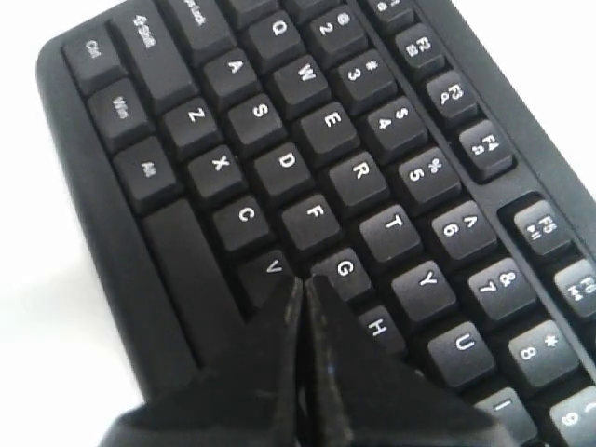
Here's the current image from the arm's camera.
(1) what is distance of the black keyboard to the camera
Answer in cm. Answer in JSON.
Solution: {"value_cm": 14.5}
